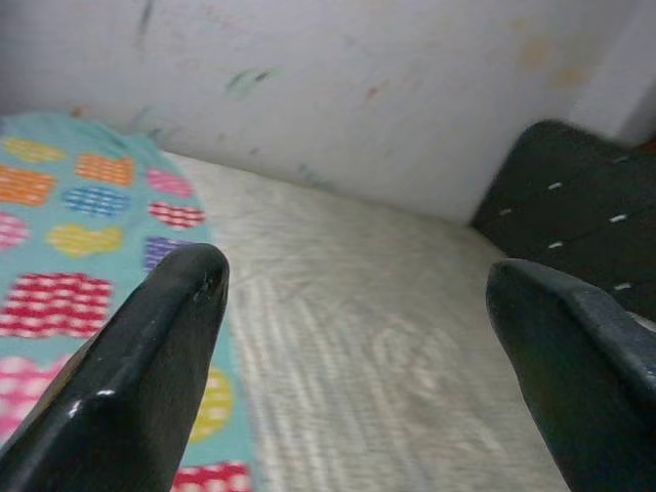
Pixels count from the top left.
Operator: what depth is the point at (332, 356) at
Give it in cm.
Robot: 74.3 cm
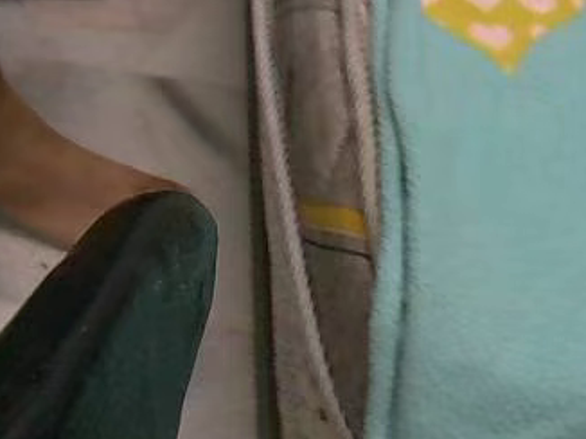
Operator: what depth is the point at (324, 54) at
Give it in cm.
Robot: 34.5 cm
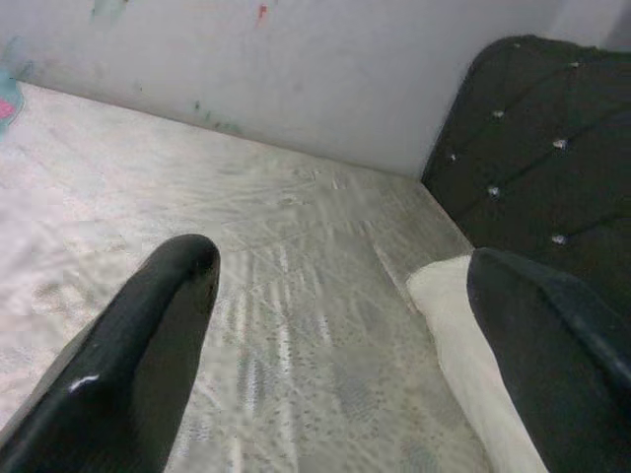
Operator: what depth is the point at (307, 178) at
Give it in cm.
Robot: 119.8 cm
